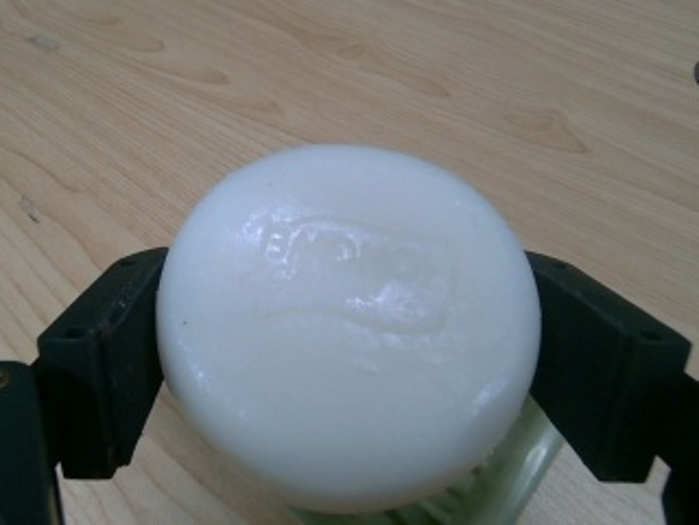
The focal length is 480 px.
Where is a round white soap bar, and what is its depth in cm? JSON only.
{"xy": [350, 322], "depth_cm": 7.2}
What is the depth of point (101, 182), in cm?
21.5
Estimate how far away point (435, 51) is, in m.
0.252
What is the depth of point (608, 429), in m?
0.070
